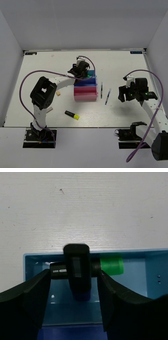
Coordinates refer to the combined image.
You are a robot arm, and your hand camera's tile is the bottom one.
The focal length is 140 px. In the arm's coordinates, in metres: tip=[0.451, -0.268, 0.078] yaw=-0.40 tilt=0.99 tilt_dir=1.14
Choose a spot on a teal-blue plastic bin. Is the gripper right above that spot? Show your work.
Teal-blue plastic bin: at (164, 277)
Spot straight below the gripper: (73, 272)
Offset right in the image ≈ 0.111 m
Offset up in the image ≈ -0.005 m
Image right, in the arm's axes = (cos(yaw), sin(yaw)) = (cos(-0.40), sin(-0.40)) = (0.921, -0.389)
Image up, in the arm's axes = (-sin(yaw), cos(yaw)) = (0.389, 0.921)
Move = offset right × image right + offset up × image up = 0.111 × (0.921, -0.389) + (-0.005) × (0.389, 0.921) = (0.100, -0.048) m
Goal = tip + move = (0.451, -0.268) + (0.100, -0.048) = (0.551, -0.316) m
Distance to move = √(0.100² + (-0.048)²) = 0.111 m
Lined up (within 0.02 m)? 0.111 ≥ 0.02, so no
